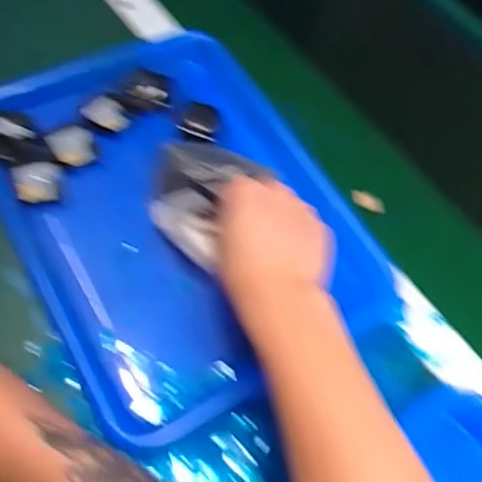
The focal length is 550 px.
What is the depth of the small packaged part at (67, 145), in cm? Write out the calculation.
Edges: (44, 140), (95, 140)
Physical size ≈ 4.5 cm
Apparent size = 95 - 44 = 51 px
Distance from the camera = focal length × physical size / apparent size = 550 × 4.5 / 51 = 48.5 cm
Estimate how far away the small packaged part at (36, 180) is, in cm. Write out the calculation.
Edges: (10, 176), (62, 176)
Physical size ≈ 4.4 cm
Apparent size = 62 - 10 = 52 px
Distance from the camera = focal length × physical size / apparent size = 550 × 4.4 / 52 = 46.5 cm
